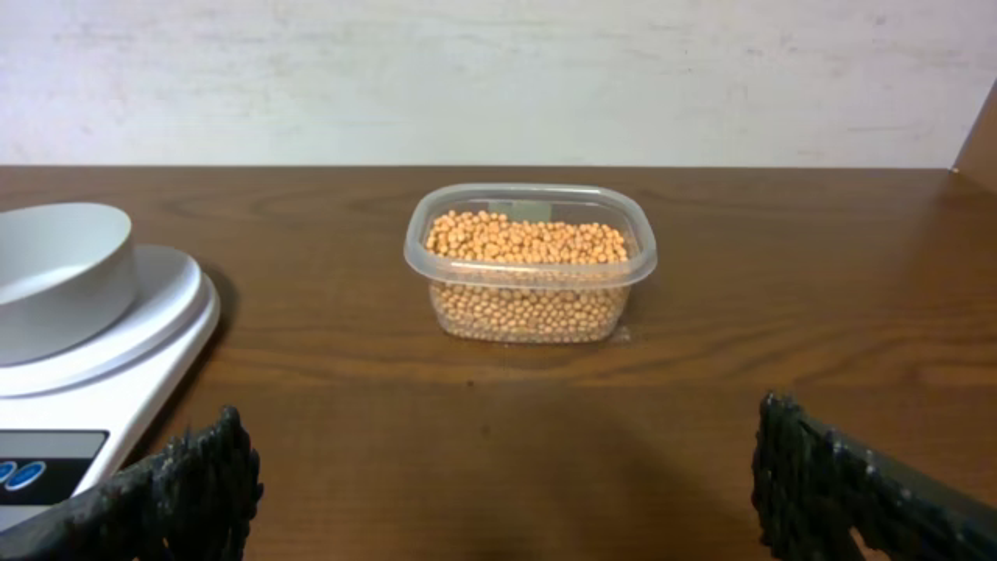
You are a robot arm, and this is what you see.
For alignment with the blue TARE button @ (25,476), would you move the gripper left or right? Answer in a sentence. To grasp the blue TARE button @ (25,476), the jaws have to slide left.
Robot, how far up or down in your own frame do you need to shift to line up with the blue TARE button @ (25,476)? Answer in a sentence. From the hand camera's perspective, the blue TARE button @ (25,476) is offset from the gripper centerline by 114 mm down.
how far forward along the gripper's axis is the bowl @ (67,259) relative to the finger tips
Answer in a sentence. The bowl @ (67,259) lies ahead of the gripper tips, along the gripper axis, by 235 mm.
